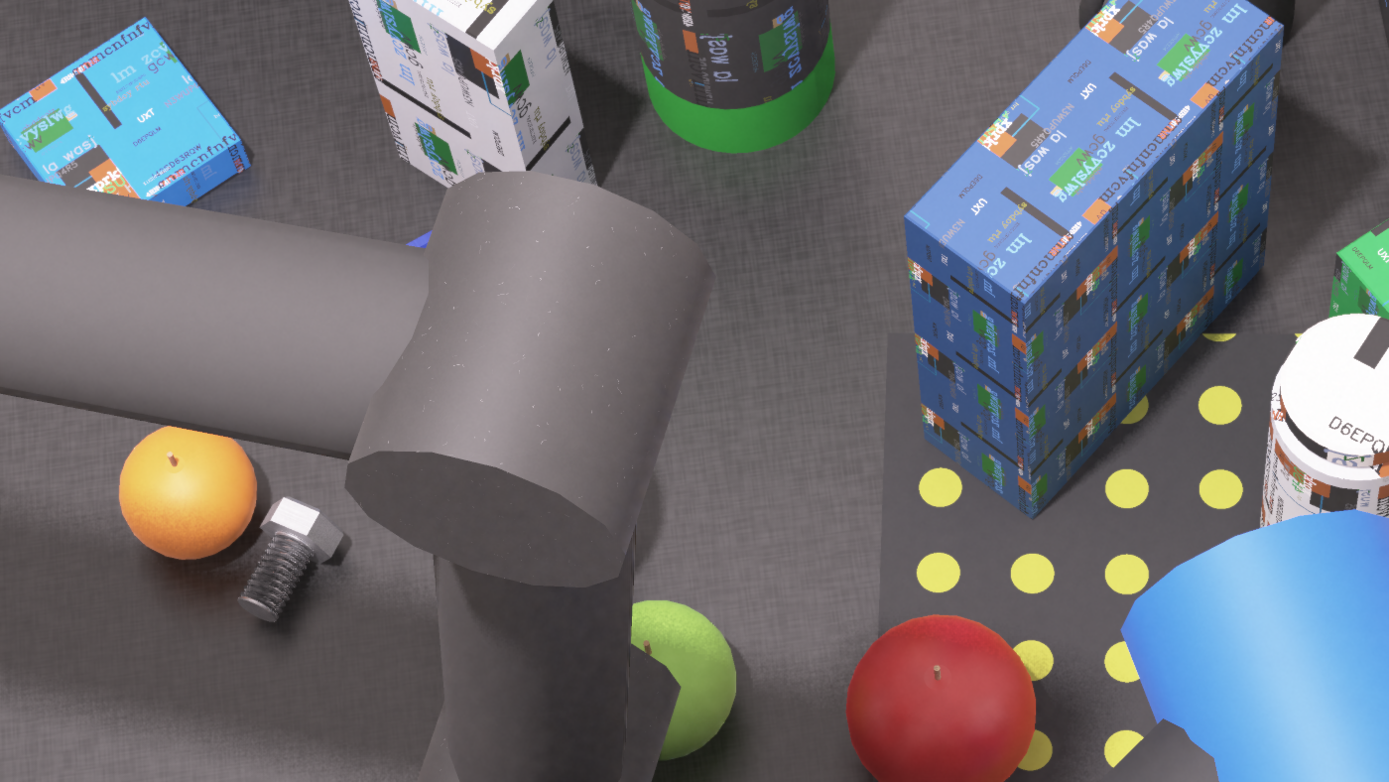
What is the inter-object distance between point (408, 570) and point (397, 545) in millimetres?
13

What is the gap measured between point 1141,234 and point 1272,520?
14.7 cm

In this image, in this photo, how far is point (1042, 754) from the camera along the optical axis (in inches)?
63.97

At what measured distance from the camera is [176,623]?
169.0cm

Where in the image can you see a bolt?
(288,555)

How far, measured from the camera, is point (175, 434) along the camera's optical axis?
5.489 ft

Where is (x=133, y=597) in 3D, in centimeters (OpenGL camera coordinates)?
(-24.7, -9.1, -169.7)

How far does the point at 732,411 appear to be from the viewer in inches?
67.33

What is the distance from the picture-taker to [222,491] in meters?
1.664

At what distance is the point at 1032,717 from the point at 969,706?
0.118ft

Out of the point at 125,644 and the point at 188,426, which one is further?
the point at 125,644

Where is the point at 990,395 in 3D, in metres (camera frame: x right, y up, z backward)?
(0.122, -0.002, -1.593)

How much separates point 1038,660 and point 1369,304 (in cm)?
20.6

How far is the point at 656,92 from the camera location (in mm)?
1758

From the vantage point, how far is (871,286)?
173.1 centimetres

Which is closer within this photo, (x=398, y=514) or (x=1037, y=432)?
(x=398, y=514)

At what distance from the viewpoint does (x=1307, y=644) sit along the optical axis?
112.4cm

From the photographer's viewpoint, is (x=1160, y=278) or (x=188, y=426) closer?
(x=188, y=426)
